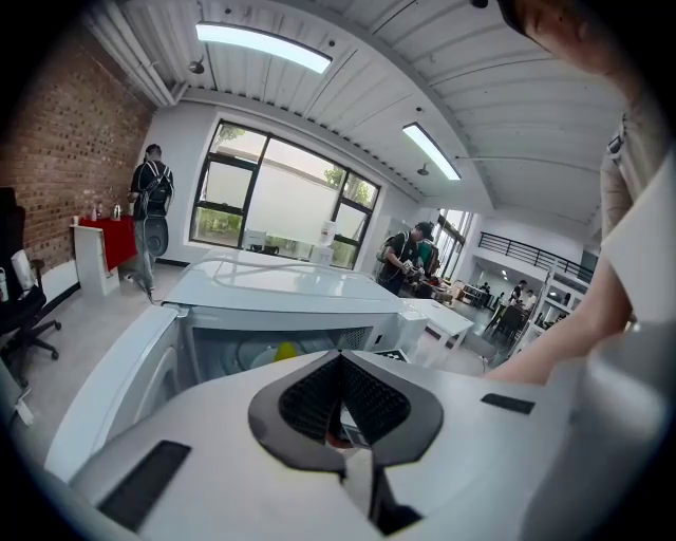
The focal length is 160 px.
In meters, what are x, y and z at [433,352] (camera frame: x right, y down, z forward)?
(0.801, 0.656, 1.122)

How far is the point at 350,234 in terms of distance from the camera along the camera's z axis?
379.2cm

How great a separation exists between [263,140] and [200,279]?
342.8 cm

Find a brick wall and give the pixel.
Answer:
(53,170)

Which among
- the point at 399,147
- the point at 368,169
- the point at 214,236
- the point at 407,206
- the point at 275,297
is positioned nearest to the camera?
the point at 275,297

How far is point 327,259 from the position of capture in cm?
292.9

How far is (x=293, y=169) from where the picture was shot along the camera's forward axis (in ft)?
8.91

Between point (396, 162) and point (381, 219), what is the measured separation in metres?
1.25

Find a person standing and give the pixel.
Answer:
(151, 201)

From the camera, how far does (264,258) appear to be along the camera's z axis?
1.195 ft

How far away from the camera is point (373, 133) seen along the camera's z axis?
2080 mm

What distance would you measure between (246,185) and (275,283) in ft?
10.31

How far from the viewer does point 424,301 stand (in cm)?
166.1

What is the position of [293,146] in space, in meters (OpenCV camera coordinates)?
(-0.826, -2.417, 2.516)

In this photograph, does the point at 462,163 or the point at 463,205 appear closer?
the point at 462,163

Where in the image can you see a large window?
[276, 206]

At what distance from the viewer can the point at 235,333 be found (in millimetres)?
361

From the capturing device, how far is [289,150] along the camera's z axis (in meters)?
2.55

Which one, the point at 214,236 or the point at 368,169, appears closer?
the point at 214,236

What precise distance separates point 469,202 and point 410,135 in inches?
93.40
